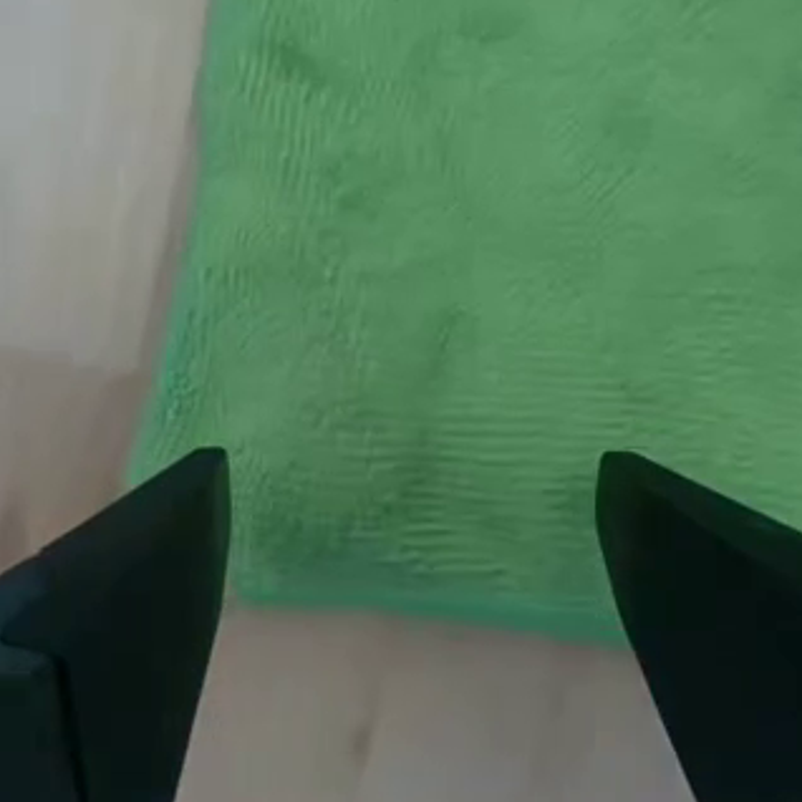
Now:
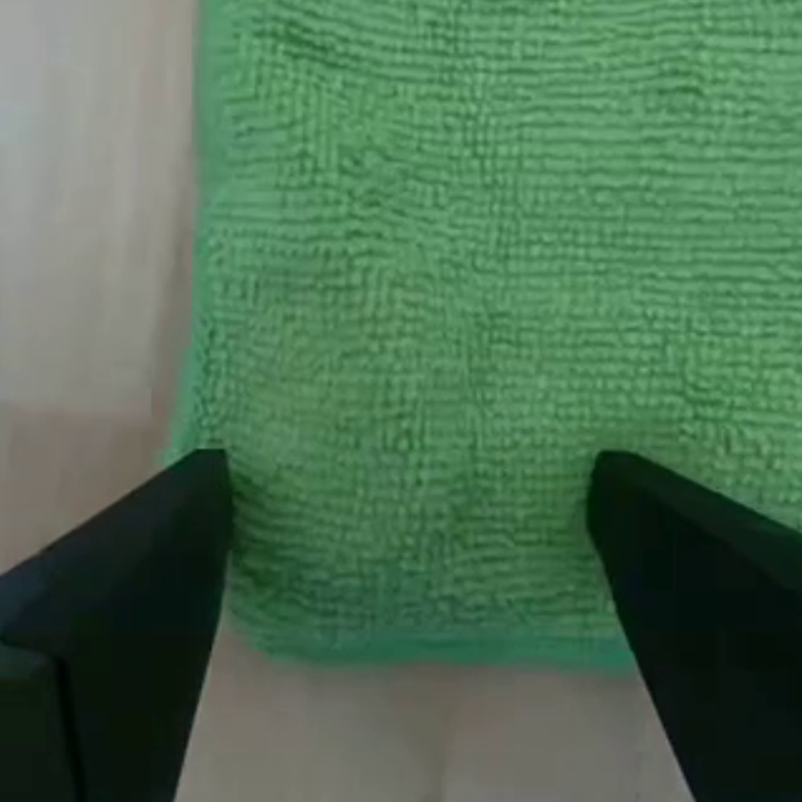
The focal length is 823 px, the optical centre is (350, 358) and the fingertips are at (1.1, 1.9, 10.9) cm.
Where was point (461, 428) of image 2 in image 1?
[413, 413]
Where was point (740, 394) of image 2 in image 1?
[671, 396]
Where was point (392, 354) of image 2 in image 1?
[354, 343]
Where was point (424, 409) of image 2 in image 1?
[381, 394]
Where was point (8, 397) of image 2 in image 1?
[13, 343]
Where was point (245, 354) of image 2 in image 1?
[220, 336]
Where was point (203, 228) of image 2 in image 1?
[193, 218]
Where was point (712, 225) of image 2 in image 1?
[654, 244]
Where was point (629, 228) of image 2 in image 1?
[579, 242]
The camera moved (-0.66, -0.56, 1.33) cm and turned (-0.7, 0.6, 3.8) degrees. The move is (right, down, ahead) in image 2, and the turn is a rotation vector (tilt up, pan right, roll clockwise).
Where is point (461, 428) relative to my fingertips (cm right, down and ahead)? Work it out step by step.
Same point in image 1: (413, 413)
Lens distortion: small
With the camera's turn undone = (413, 413) rotated by (0.7, -0.6, -3.8) degrees = (407, 399)
Disparity in x = 407 - 461 = -54 px
Pixels from centre = 407 - 350 = 57 px
Depth = (focal length * move right - pixels from centre * move ahead) / disparity = (823 * (-0.66) - 57 * 1.33) / (-54) = (-543.18 - 75.81) / (-54) = -618.99 / (-54) = 11.5 cm
Right of the camera = (x - centre x) * depth / focal length = (461 - 350) * 11.5 / 823 = 1.6 cm
Down from the camera = (y - centre y) * depth / focal length = (428 - 358) * 11.5 / 823 = 1.0 cm
Offset = (right, down, depth) - fingertips = (1.6, 1.0, 11.5) - (1.1, 1.9, 10.9) = (0.5, -0.9, 0.6) cm
Between the fingers? maybe
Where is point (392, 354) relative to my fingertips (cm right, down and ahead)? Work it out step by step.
Same point in image 1: (354, 343)
Lens distortion: small
With the camera's turn undone = (354, 343) rotated by (0.7, -0.6, -3.8) degrees = (344, 333)
Disparity in x = 344 - 392 = -48 px
Pixels from centre = 344 - 350 = -6 px
Depth = (focal length * move right - pixels from centre * move ahead) / disparity = (823 * (-0.66) - (-6) * 1.33) / (-48) = (-543.18 - (-7.98)) / (-48) = -535.2 / (-48) = 11.2 cm
Right of the camera = (x - centre x) * depth / focal length = (392 - 350) * 11.2 / 823 = 0.6 cm
Down from the camera = (y - centre y) * depth / focal length = (354 - 358) * 11.2 / 823 = -0.1 cm
Offset = (right, down, depth) - fingertips = (0.6, -0.1, 11.2) - (1.1, 1.9, 10.9) = (-0.5, -2.0, 0.3) cm
Between the fingers? maybe
